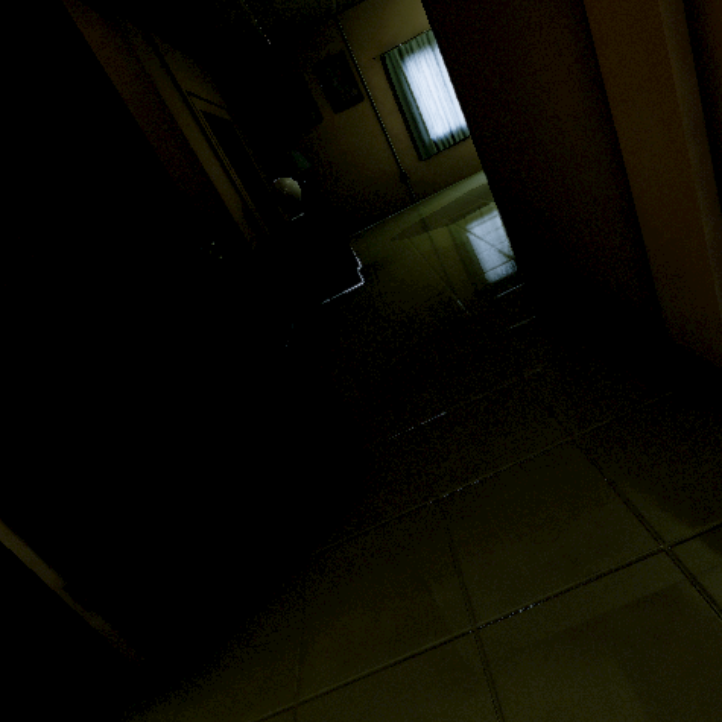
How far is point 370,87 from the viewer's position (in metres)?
7.24

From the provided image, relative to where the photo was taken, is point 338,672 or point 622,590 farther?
point 338,672

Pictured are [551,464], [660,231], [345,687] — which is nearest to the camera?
[345,687]

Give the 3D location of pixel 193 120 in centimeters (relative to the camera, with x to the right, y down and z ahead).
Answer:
(-154, -227, 470)

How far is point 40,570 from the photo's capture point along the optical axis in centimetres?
140

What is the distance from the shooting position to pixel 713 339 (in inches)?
53.3

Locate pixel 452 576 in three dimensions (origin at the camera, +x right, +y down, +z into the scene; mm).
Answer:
(264, 605, 1357)

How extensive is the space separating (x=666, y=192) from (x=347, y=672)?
153 cm

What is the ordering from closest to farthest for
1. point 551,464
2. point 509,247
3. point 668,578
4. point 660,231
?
point 668,578 < point 660,231 < point 551,464 < point 509,247

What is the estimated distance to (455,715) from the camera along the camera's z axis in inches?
41.3

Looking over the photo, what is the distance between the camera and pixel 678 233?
4.23 feet

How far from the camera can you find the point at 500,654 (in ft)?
3.64

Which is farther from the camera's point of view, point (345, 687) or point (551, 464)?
point (551, 464)

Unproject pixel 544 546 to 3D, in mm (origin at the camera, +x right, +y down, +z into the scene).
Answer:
(506, 501, 1289)

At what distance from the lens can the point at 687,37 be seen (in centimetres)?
102

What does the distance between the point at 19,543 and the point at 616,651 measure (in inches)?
58.5

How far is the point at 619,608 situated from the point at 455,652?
1.30ft

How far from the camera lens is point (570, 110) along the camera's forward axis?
1.67 metres

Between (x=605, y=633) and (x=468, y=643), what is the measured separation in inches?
12.5

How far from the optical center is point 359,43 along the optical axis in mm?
7028

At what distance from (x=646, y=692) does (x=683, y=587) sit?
244mm

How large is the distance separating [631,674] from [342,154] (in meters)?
7.72

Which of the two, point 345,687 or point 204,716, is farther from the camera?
point 204,716
